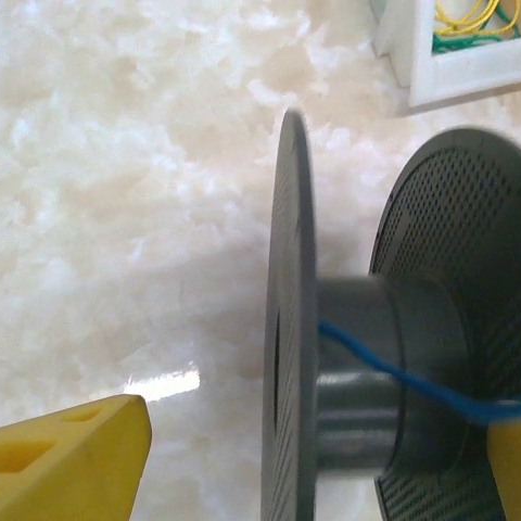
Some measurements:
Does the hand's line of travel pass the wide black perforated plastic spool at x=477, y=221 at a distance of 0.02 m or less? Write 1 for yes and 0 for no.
0
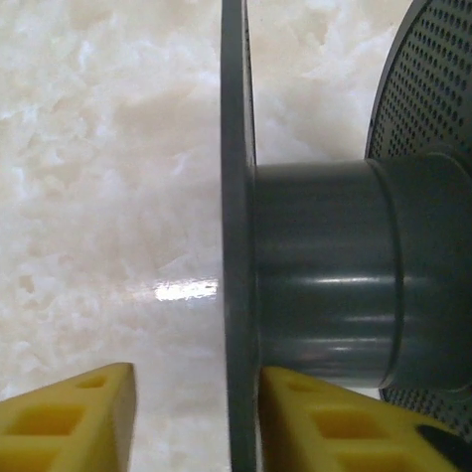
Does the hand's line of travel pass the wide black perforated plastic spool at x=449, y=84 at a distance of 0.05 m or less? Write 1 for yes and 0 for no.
0
